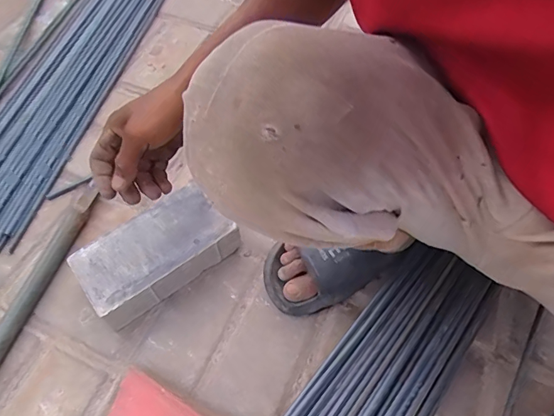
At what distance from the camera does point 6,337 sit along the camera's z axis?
55.4 cm

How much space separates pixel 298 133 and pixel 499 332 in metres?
0.487

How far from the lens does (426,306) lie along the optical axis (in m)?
0.535

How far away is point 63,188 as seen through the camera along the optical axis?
2.272 feet

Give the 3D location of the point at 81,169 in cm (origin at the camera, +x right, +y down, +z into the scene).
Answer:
(-32.2, -6.2, 71.9)

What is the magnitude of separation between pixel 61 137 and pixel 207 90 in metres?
0.615

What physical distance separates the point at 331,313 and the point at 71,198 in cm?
43.4

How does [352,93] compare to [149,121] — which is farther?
[149,121]

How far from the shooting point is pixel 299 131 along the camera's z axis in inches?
7.95

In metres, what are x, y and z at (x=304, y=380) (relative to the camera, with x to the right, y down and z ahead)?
(0.033, 0.210, 0.530)

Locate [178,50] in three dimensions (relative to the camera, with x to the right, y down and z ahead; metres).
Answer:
(-0.196, -0.313, 0.870)

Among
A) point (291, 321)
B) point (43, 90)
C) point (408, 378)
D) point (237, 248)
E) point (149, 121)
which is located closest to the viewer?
point (149, 121)

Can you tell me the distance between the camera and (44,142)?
2.393 ft

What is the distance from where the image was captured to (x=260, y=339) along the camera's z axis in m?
0.562

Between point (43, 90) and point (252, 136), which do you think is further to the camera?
point (43, 90)

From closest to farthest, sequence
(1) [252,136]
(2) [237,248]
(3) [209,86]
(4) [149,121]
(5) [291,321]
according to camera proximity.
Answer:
(1) [252,136] < (3) [209,86] < (4) [149,121] < (5) [291,321] < (2) [237,248]

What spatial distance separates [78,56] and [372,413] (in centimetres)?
81.2

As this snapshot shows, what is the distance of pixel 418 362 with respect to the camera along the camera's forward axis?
495mm

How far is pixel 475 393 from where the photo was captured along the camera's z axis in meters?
0.515

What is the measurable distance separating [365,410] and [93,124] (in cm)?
63.4

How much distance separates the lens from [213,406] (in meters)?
0.516

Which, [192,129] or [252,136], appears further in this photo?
[192,129]

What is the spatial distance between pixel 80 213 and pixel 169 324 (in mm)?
220
